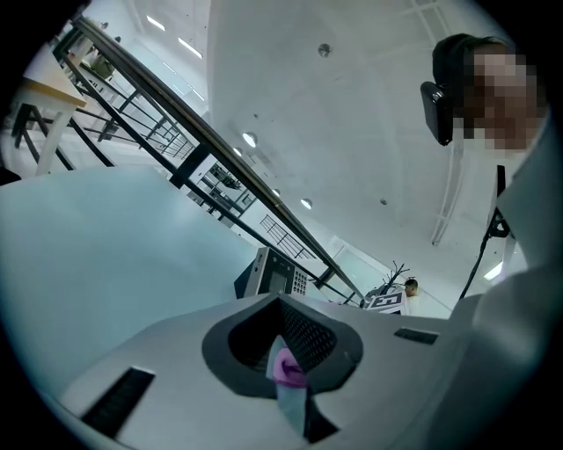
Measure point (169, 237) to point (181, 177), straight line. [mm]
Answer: 415 mm
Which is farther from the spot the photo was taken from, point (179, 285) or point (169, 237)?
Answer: Point (169, 237)
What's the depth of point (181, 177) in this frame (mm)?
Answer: 469 mm
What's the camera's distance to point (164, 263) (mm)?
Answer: 151 mm
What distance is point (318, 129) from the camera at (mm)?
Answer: 2802 mm
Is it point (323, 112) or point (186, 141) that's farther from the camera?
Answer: Point (186, 141)
